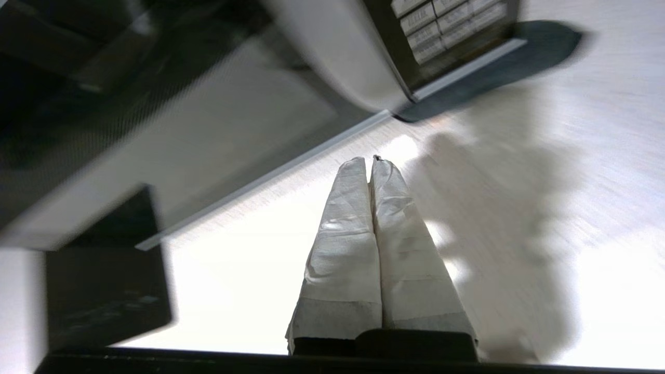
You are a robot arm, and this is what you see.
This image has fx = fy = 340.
For this image, determine the depth of the spot at pixel (494, 203). Use a full sentence. Measured from the camera, the spot at pixel (494, 203) is 29.5 cm away.
Would you say the spot at pixel (42, 288) is behind the spot at pixel (181, 306), depth-wise, from the camera's view? Yes
Between the spot at pixel (659, 167) and the spot at pixel (545, 224), how far is it? Use a full sentence. A string stretched from the spot at pixel (545, 224) to the spot at pixel (659, 167) would measure 9.0 cm.
How far away does the spot at pixel (545, 224) sit from the point where this was shot? Use a full sentence. Measured from the camera, the spot at pixel (545, 224) is 27.6 cm away.
